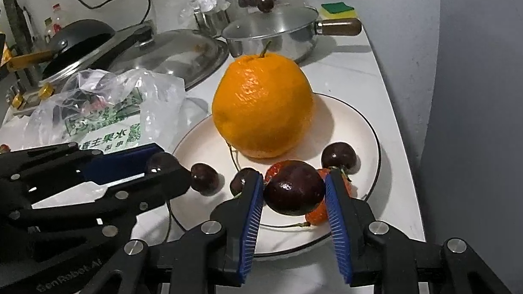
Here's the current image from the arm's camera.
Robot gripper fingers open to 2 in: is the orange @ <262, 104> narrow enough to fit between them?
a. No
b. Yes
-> a. No
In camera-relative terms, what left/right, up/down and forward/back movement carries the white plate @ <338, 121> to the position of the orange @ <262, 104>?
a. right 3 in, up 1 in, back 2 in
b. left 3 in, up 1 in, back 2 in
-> b. left 3 in, up 1 in, back 2 in
